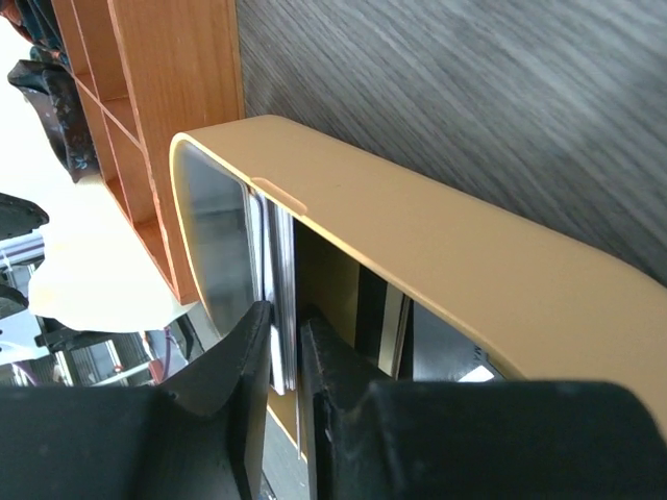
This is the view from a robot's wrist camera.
whether pixel [627, 285] is farther from the viewer than pixel [225, 133]
Format: JSON
=> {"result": false}
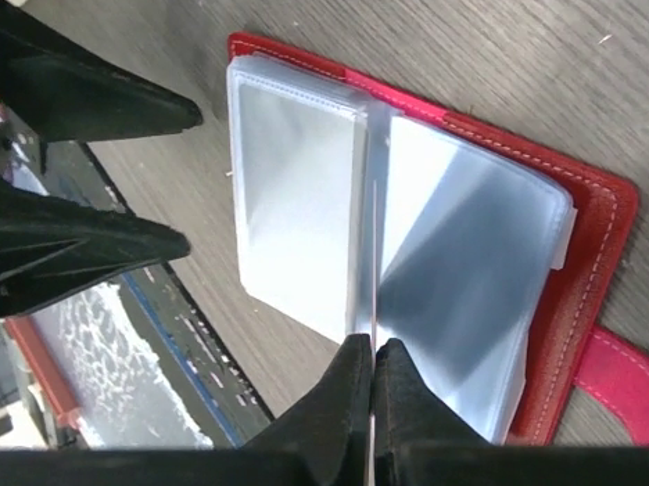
whether pixel [326, 56] is farther from the viewer than pixel [111, 463]
Format: JSON
=> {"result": true}
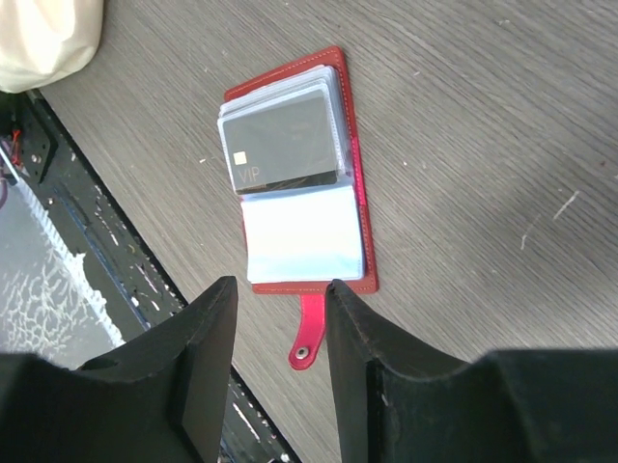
whether pixel [259, 359] is farther from the viewer than pixel [514, 76]
Format: JSON
=> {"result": true}
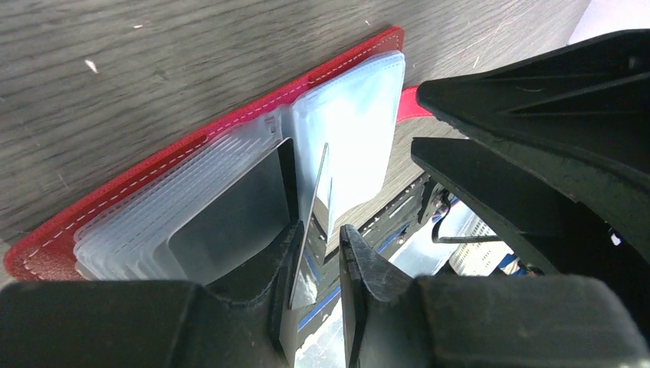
whether pixel [451, 24] is farther from the viewer than pixel [248, 64]
Format: JSON
=> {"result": true}
